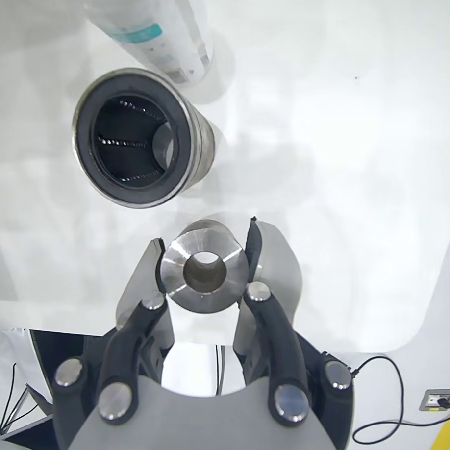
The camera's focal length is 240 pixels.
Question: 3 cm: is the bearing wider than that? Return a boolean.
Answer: True

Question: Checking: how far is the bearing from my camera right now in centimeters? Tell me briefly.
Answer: Maybe 13.5 cm.

